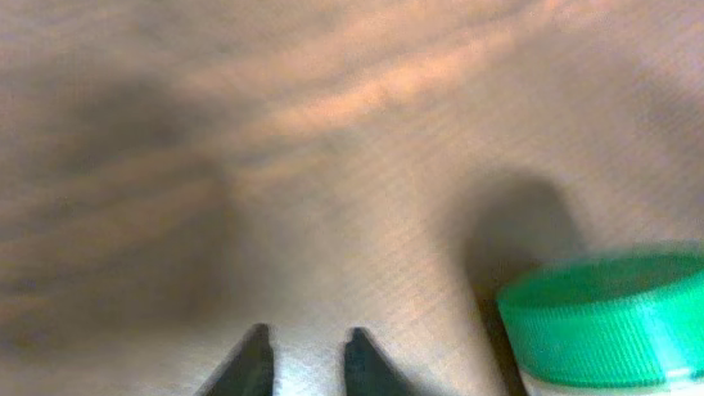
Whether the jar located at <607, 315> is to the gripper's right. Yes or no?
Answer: yes
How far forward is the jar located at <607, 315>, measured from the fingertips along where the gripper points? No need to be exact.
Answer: 2 centimetres
